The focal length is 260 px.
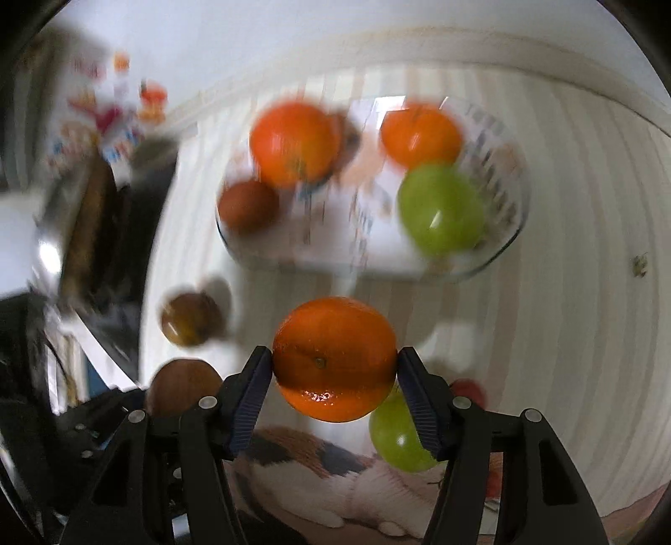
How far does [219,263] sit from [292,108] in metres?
0.182

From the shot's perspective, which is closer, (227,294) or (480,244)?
(480,244)

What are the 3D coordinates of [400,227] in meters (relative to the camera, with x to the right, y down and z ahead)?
(0.051, -0.044, 0.190)

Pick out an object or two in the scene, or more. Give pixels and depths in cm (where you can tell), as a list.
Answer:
- green apple [396,436]: 13.5 cm
- glass plate [509,239]
- brown fruit [248,206]: 19.7 cm
- colourful box [109,117]
- cat-print cloth [335,473]: 18.8 cm
- small red fruit [469,390]: 14.5 cm

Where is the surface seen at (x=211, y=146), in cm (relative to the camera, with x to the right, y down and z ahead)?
(-18.5, -21.0, 32.2)

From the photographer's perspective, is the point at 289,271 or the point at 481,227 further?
the point at 289,271

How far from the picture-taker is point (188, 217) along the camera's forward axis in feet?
1.025

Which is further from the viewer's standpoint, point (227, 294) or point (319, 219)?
point (227, 294)

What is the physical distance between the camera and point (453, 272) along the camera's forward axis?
155 millimetres

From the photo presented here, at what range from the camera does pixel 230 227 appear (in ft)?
0.687

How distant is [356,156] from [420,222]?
0.114 metres

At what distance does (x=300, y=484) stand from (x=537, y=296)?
0.879 feet

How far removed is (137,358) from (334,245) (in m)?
0.387

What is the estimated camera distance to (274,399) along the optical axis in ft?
0.726

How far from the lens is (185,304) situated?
220 mm

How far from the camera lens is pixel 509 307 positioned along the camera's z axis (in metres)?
0.157

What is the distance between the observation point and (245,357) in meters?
0.240

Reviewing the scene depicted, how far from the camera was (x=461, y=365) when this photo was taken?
0.166 m
